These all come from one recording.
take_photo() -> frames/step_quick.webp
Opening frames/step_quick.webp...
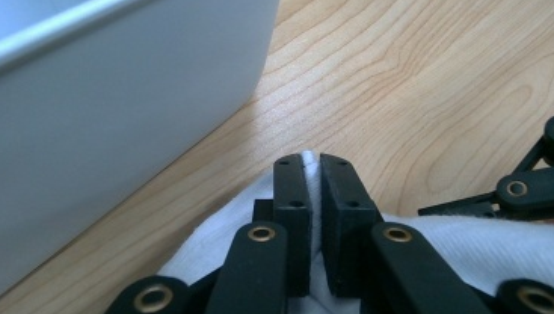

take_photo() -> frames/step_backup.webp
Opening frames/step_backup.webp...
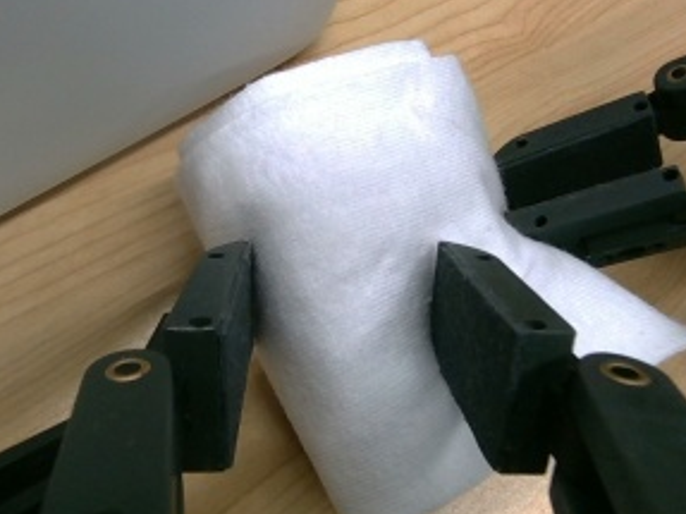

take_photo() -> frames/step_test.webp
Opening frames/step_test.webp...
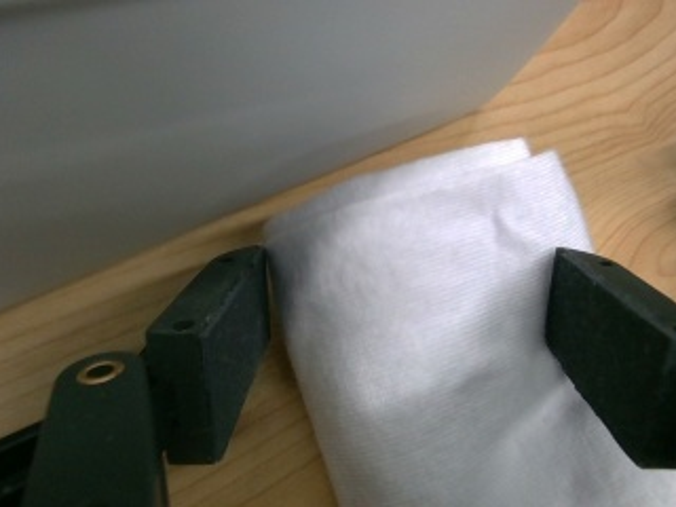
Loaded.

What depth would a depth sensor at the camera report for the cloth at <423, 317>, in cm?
About 9.4 cm

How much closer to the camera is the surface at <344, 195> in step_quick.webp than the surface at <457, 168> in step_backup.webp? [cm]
6.9 cm

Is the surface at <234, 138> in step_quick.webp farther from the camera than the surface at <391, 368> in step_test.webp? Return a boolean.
True

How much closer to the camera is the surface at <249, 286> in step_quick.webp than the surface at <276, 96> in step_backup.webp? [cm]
8.3 cm

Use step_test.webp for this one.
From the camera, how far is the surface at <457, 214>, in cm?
About 9.9 cm

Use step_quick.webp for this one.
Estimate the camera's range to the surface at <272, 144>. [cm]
About 20.2 cm

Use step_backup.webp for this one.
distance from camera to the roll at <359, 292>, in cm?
About 13.4 cm

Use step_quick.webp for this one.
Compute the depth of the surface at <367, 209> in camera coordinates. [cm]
About 8.0 cm

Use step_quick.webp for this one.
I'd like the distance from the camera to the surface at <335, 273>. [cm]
About 8.3 cm

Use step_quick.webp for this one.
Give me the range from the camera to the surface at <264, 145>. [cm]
About 20.0 cm

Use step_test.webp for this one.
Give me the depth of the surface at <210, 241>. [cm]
About 14.6 cm

